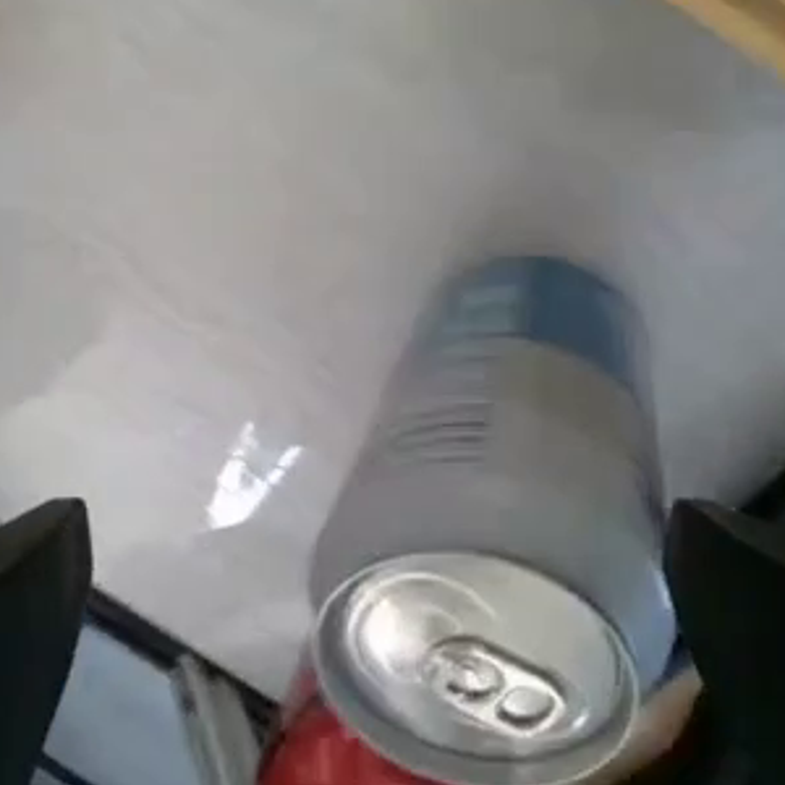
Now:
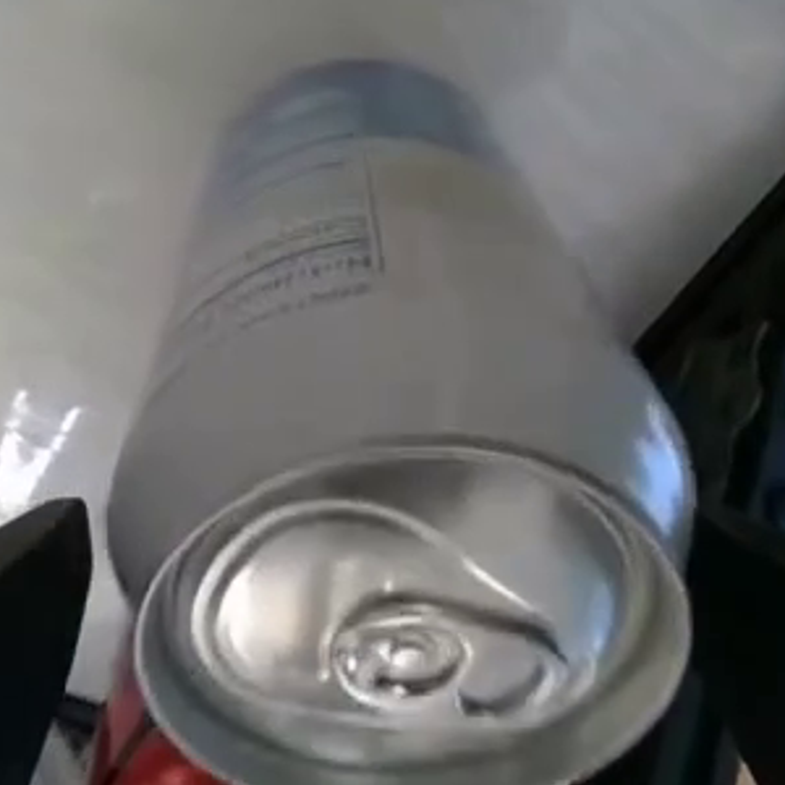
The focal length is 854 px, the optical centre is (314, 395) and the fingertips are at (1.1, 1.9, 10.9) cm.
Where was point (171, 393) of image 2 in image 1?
[356, 490]
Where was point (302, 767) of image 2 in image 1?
[403, 736]
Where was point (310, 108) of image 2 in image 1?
[493, 301]
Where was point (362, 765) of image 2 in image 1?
[438, 744]
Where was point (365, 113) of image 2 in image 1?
[529, 314]
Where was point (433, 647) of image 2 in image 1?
[484, 673]
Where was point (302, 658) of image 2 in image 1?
[406, 663]
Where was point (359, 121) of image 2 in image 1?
[522, 321]
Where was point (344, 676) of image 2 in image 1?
[429, 679]
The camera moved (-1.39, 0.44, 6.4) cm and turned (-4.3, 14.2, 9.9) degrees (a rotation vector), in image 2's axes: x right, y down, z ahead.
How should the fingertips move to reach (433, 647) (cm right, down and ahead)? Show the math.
In image 1: (484, 673)
Lens distortion: small
Without the rotation = (484, 673) rotated by (4.3, -14.2, -9.9) degrees = (308, 584)
Shift in x = 308 - 433 = -125 px
Pixels from centre = 308 - 314 = -6 px
Depth = (focal length · move right - pixels from centre · move ahead) / shift = (854 · (-1.39) - (-6) · 6.4) / (-125) = (-1187.06 - (-38.4)) / (-125) = -1148.66 / (-125) = 9.2 cm
Right of the camera = (x - centre x) · depth / focal length = (433 - 314) · 9.2 / 854 = 1.3 cm
Down from the camera = (y - centre y) · depth / focal length = (647 - 395) · 9.2 / 854 = 2.7 cm
Offset = (right, down, depth) - fingertips = (1.3, 2.7, 9.2) - (1.1, 1.9, 10.9) = (0.2, 0.8, -1.7) cm
Would closing now pinch that exact spot? yes
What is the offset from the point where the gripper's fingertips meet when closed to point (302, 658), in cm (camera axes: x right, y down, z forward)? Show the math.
In image 1: (406, 663)
Lens distortion: small
Without the rotation = (406, 663) rotated by (4.3, -14.2, -9.9) degrees = (233, 592)
Shift in x = 233 - 302 = -69 px
Pixels from centre = 233 - 314 = -81 px
Depth = (focal length · move right - pixels from centre · move ahead) / shift = (854 · (-1.39) - (-81) · 6.4) / (-69) = (-1187.06 - (-518.4)) / (-69) = -668.66 / (-69) = 9.7 cm
Right of the camera = (x - centre x) · depth / focal length = (302 - 314) · 9.7 / 854 = -0.1 cm
Down from the camera = (y - centre y) · depth / focal length = (658 - 395) · 9.7 / 854 = 3.0 cm
Offset = (right, down, depth) - fingertips = (-0.1, 3.0, 9.7) - (1.1, 1.9, 10.9) = (-1.2, 1.1, -1.2) cm
Would closing now pinch that exact spot? yes
